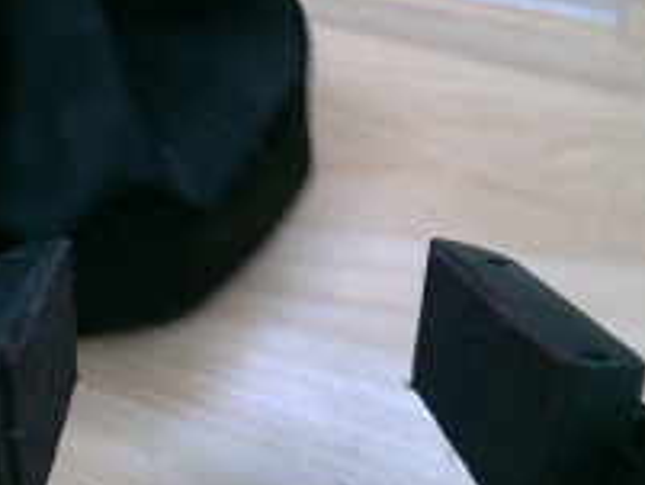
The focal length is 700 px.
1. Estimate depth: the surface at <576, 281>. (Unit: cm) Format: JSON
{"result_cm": 17.3}
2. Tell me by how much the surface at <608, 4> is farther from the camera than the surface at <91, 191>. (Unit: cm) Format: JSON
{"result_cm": 13.1}
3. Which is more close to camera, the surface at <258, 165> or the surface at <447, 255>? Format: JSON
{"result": "surface at <447, 255>"}
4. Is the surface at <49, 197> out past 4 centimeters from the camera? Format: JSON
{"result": true}
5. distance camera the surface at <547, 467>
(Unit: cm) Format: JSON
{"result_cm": 7.9}
